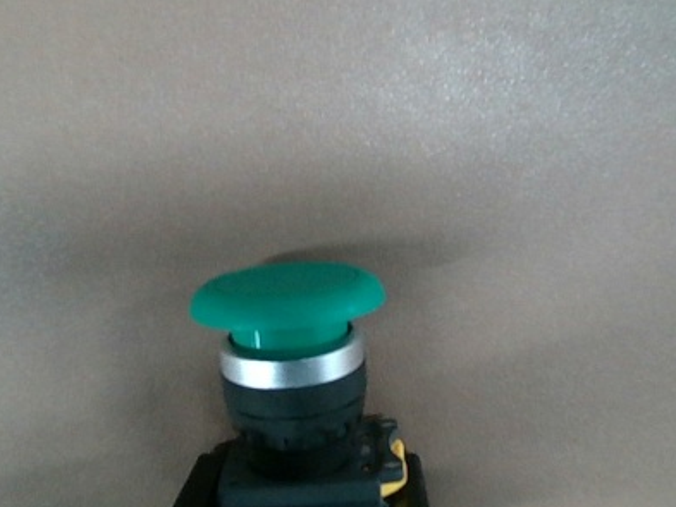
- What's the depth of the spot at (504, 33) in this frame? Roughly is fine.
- 15 cm
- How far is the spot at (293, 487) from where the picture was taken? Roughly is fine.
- 13 cm
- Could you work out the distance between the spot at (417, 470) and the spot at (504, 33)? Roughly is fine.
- 10 cm
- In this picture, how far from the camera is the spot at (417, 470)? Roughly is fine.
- 15 cm
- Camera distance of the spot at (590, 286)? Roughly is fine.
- 15 cm
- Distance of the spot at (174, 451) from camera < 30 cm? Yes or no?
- Yes
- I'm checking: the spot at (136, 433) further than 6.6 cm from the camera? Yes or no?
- Yes
